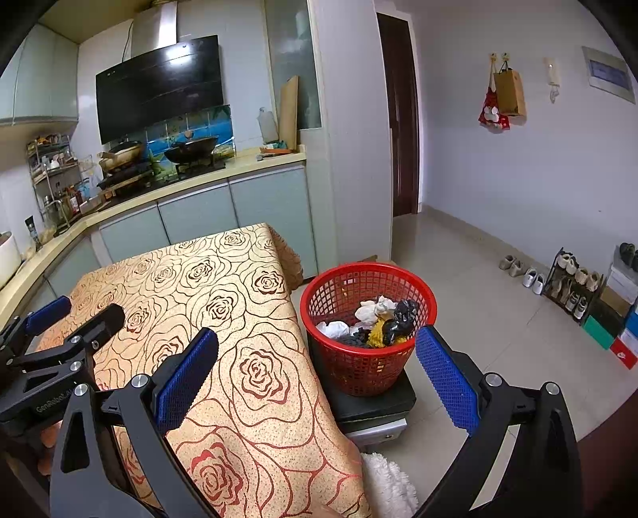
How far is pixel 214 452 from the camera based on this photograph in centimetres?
17.2

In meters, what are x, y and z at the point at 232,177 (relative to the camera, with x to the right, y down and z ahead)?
(-0.392, -0.390, 1.042)

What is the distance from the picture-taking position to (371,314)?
438 millimetres

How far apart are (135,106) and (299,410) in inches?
67.07

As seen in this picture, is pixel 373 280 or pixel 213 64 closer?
pixel 373 280

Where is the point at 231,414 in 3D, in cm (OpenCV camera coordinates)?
(-9.0, 16.2, 21.2)

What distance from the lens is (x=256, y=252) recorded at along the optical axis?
0.51 meters

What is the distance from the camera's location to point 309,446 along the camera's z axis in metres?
0.18

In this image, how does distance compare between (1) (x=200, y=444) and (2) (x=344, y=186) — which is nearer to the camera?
(1) (x=200, y=444)

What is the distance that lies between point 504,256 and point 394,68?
183.6cm

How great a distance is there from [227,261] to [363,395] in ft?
1.24

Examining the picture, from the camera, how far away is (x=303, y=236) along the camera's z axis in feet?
4.39

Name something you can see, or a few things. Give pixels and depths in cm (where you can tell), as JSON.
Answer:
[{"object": "doorway", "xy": [402, 140], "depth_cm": 194.2}, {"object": "white fluffy mat", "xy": [388, 484]}, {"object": "red mesh basket", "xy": [364, 377]}, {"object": "shoe rack", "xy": [574, 283]}]

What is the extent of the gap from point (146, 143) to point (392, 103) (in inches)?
76.82

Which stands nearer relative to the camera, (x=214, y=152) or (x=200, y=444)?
(x=200, y=444)

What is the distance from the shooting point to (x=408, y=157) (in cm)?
205.1

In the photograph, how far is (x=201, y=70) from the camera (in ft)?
3.35

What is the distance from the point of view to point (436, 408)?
74.4 cm
